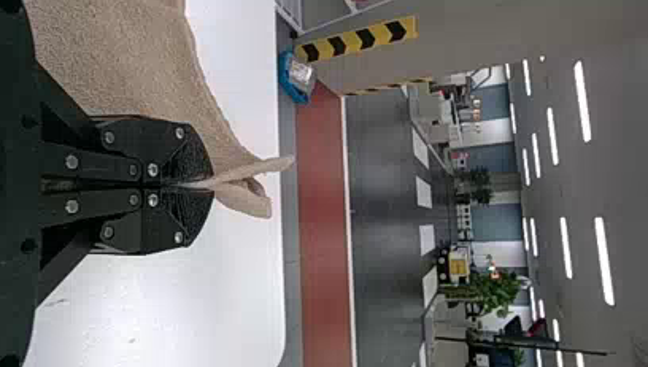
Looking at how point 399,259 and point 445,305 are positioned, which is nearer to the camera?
point 399,259

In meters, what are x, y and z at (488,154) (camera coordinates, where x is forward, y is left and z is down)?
(13.945, -6.725, -1.173)

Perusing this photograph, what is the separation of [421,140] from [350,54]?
5895 millimetres

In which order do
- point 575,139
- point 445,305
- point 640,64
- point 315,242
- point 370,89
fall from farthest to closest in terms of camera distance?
point 445,305, point 575,139, point 640,64, point 370,89, point 315,242

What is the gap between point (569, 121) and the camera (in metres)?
6.29

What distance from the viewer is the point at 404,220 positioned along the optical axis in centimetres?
528.2

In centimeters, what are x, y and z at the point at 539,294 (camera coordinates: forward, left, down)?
(1129.3, -717.4, 370.5)

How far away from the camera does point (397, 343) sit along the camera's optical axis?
4274 mm

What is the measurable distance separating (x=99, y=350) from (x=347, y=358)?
2803 millimetres

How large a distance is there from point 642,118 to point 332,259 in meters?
3.71

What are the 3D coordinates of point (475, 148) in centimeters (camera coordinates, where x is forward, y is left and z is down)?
(1411.5, -627.3, -144.9)

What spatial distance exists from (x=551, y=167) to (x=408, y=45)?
24.708 ft

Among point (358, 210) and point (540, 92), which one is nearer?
point (358, 210)

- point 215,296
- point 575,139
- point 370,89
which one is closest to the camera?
point 215,296

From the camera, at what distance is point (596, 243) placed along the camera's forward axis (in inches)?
210.09

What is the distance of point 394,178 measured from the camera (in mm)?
4896

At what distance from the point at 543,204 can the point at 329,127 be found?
28.939 feet

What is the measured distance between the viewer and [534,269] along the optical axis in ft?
38.93

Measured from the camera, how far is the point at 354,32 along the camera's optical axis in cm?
212.9

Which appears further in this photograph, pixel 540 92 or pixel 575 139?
pixel 540 92

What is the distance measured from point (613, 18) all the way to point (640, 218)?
3.01 m

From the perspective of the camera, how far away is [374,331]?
341.8cm

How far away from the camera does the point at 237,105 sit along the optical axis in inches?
16.13
